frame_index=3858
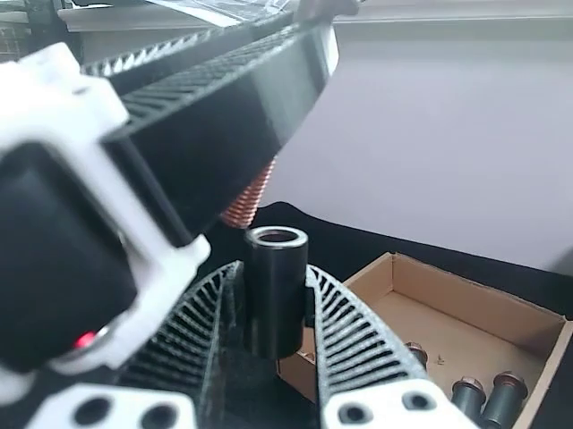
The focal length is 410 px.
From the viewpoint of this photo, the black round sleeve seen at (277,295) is 126mm away.
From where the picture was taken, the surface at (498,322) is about 330mm away.
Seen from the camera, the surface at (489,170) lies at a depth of 417mm.
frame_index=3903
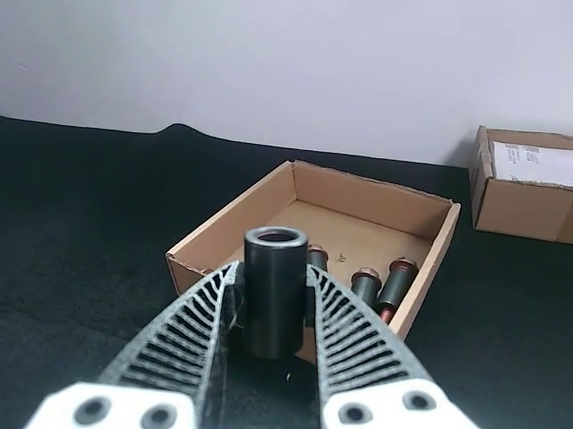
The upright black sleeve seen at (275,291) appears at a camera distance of 119mm.
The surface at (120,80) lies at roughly 509mm from the camera.
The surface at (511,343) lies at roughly 252mm from the camera.
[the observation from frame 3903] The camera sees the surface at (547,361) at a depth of 239mm.
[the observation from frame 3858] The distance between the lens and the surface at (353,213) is 516mm.
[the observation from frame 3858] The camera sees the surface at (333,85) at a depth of 465mm.
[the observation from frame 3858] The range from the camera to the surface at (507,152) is 403mm.
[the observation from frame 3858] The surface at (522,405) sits 260mm from the camera.
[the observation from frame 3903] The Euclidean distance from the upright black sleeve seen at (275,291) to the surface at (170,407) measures 51mm.
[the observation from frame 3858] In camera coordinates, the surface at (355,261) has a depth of 457mm.
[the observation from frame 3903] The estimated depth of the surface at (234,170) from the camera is 452mm.
